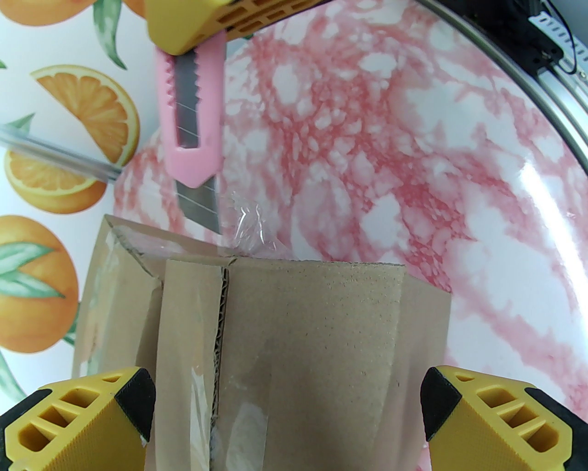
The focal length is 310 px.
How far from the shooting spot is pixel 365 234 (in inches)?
10.92

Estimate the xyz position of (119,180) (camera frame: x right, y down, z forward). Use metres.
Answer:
(-0.394, -0.135, 0.645)

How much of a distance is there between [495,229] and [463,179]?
52mm

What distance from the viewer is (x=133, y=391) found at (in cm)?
7.7

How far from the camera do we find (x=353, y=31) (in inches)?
13.18

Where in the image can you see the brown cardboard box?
(312, 330)

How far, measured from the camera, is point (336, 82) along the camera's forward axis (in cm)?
33.3

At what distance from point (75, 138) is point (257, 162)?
19.63 inches

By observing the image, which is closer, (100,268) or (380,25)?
(100,268)

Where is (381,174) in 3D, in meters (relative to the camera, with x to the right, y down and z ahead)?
(0.090, -0.059, 0.279)

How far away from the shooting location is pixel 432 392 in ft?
0.274

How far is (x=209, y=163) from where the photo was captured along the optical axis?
114 millimetres

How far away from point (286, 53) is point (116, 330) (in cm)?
41.4

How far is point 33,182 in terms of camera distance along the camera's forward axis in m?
0.481

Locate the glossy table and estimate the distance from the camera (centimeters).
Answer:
(528, 179), 19.5 centimeters

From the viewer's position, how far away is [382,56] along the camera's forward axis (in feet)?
0.992

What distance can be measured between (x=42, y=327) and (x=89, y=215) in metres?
0.288

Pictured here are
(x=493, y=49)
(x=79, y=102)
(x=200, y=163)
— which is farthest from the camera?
(x=79, y=102)
